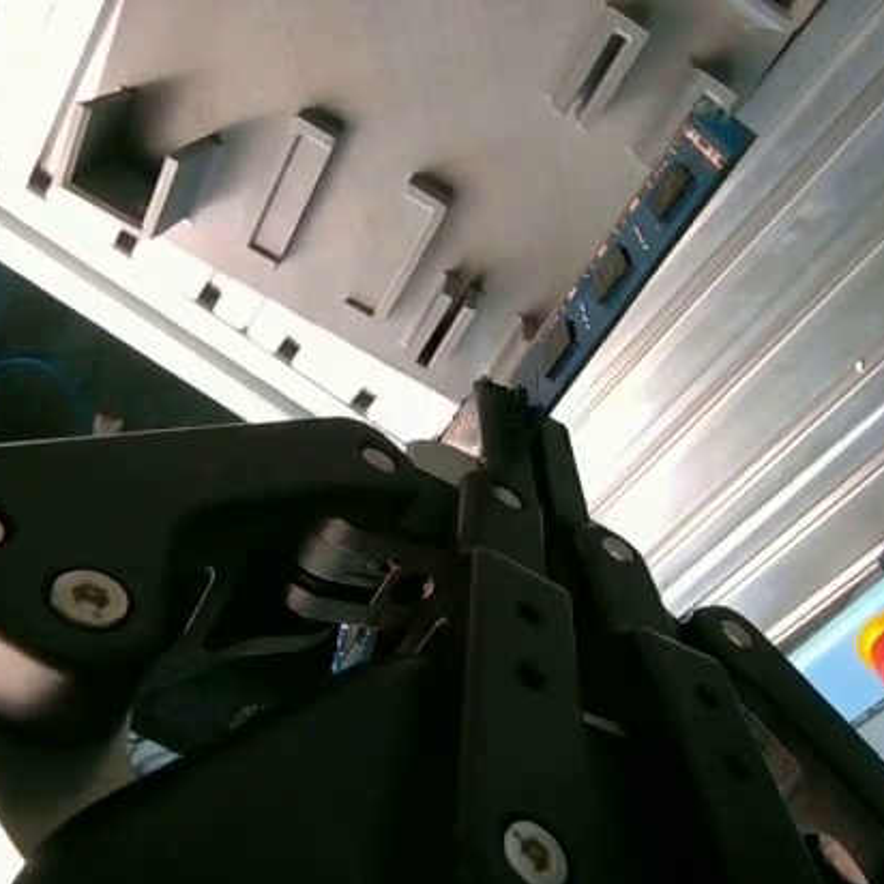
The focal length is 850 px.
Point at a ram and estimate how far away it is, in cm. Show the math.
Location: (638, 226)
Endpoints: (528, 398), (730, 115)
Span in the image = sqrt((730 - 528)**2 + (398 - 115)**2) = 348 px
Real span ~ 6.0 cm
Depth = focal length * real span / span in the image = 850 * 6.0 / 348 = 14.7 cm
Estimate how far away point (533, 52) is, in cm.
29.7
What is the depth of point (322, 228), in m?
0.336
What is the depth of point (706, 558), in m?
0.413
